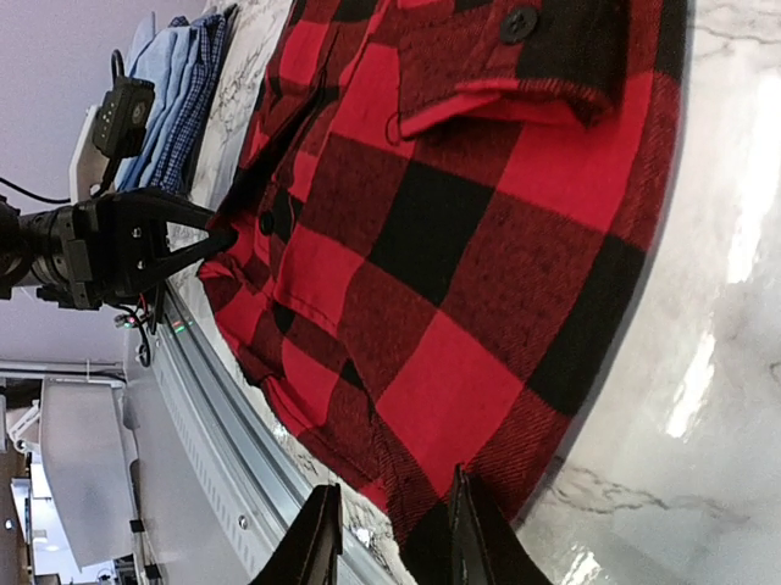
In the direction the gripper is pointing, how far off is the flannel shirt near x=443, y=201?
Around 6.2 cm

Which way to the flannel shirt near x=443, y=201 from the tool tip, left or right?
Right

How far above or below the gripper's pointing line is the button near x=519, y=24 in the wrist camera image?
10.9 cm up

